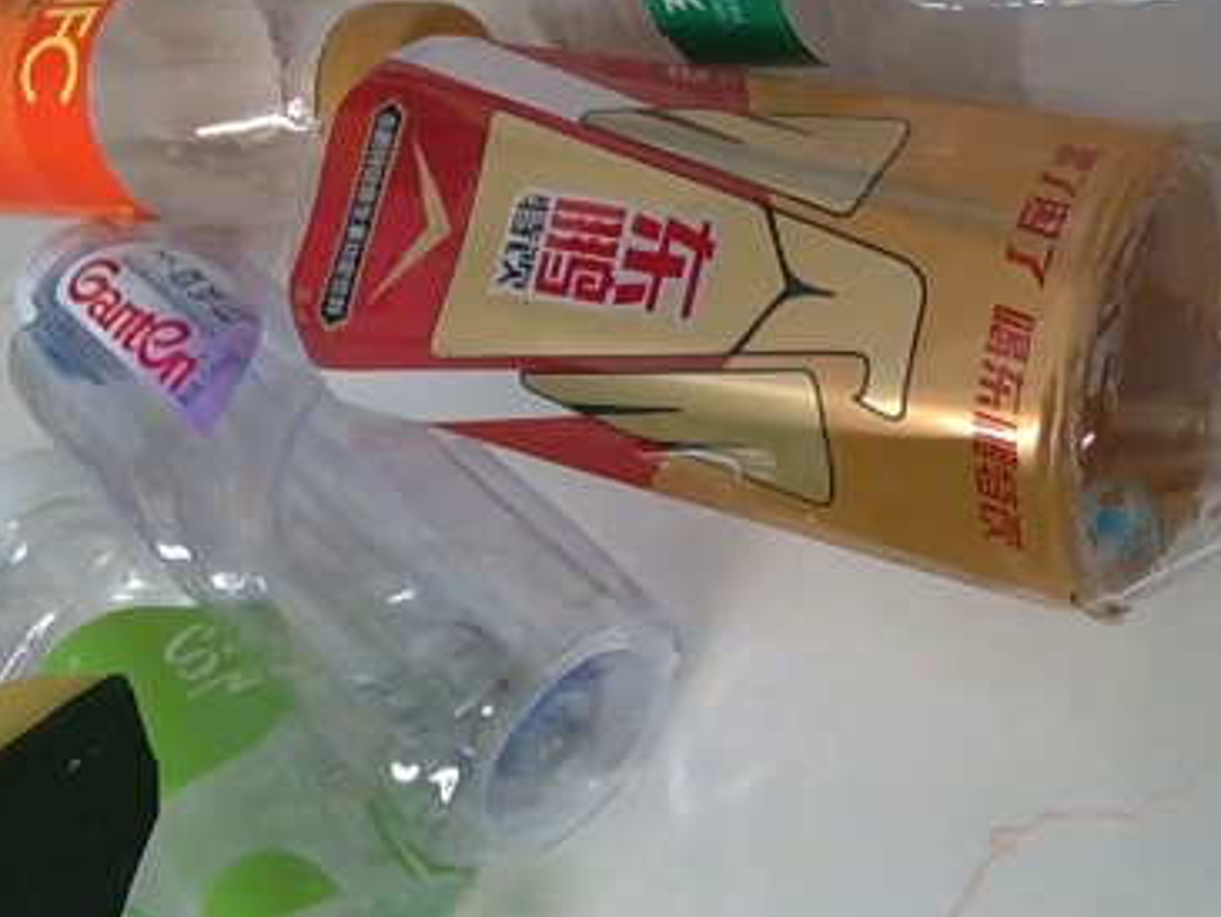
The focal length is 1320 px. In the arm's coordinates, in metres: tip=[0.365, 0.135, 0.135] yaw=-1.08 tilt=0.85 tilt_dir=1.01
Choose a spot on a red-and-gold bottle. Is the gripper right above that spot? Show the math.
Red-and-gold bottle: at (744, 296)
Going straight down, the gripper lands at: (1182, 677)
Error right in the image ≈ -0.038 m
Error up in the image ≈ 0.049 m
Image right, in the arm's axes = (cos(yaw), sin(yaw)) = (cos(-1.08), sin(-1.08)) = (0.471, -0.882)
Image up, in the arm's axes = (-sin(yaw), cos(yaw)) = (0.882, 0.471)
Move = error right * image right + error up * image up = -0.038 * (0.471, -0.882) + 0.049 * (0.882, 0.471) = (0.025, 0.057) m
Target = tip + move = (0.365, 0.135) + (0.025, 0.057) = (0.390, 0.192) m
Distance to move = sqrt(0.025^2 + 0.057^2) = 0.062 m
Lined up (within 0.02 m)? 0.062 >= 0.02, so no
